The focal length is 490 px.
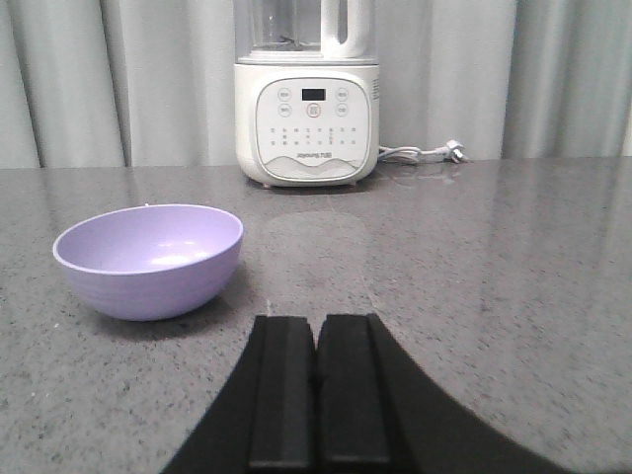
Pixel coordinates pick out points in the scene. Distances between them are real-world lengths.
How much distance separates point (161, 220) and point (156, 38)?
44.1cm

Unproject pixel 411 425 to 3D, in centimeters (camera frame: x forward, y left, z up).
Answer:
(7.2, -1.4, -3.0)

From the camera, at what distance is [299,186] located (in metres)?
0.66

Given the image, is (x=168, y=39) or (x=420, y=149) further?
(x=420, y=149)

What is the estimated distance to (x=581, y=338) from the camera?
13.53 inches

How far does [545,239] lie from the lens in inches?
20.28

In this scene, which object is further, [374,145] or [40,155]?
[40,155]

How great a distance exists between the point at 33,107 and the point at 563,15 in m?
0.87

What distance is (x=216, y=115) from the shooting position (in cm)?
79.5

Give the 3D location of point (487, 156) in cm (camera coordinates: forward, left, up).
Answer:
(86.5, -30.3, 11.3)

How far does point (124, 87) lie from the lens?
78.0cm

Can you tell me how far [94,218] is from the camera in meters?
0.40

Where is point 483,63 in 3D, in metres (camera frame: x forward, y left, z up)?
(0.817, -0.279, 0.261)

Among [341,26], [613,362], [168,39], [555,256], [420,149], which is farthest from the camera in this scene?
[420,149]

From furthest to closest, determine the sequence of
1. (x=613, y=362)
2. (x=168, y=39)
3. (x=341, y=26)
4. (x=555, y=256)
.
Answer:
(x=168, y=39) → (x=341, y=26) → (x=555, y=256) → (x=613, y=362)

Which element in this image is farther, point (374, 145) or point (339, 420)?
point (374, 145)

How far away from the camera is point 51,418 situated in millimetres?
271

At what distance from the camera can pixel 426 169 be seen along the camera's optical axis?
790mm

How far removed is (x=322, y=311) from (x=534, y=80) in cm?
67.5

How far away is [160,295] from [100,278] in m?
0.04

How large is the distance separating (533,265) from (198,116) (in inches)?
22.32

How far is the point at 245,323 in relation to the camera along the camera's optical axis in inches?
14.21

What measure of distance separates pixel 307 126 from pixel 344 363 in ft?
1.81
